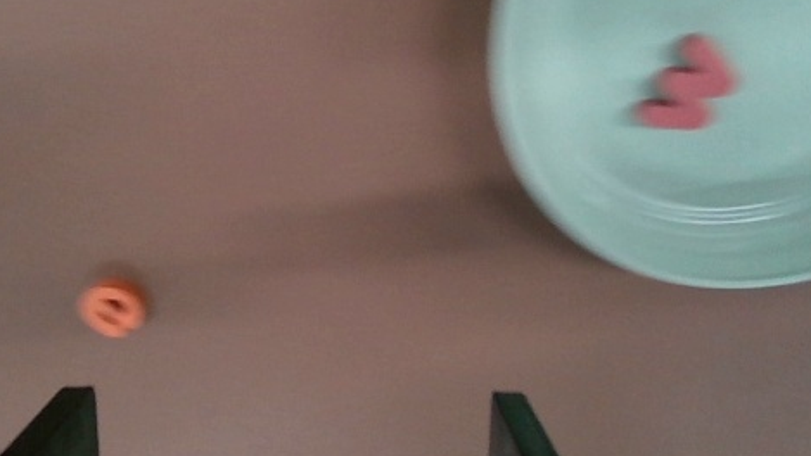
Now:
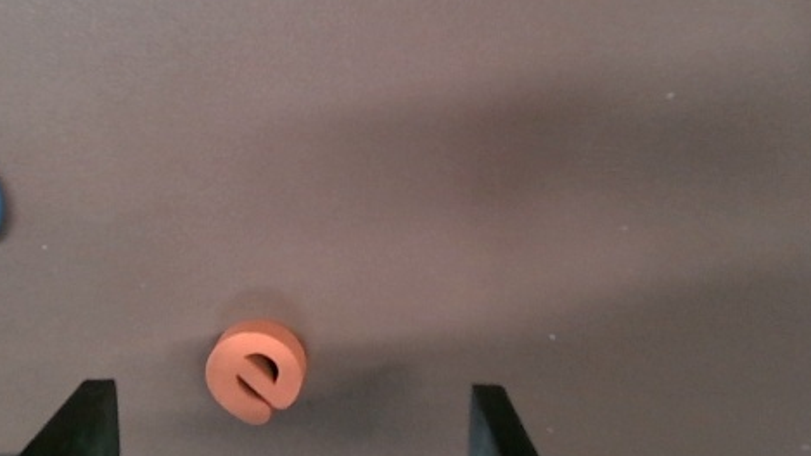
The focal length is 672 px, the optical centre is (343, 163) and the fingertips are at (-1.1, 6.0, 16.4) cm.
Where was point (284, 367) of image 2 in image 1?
[129, 306]
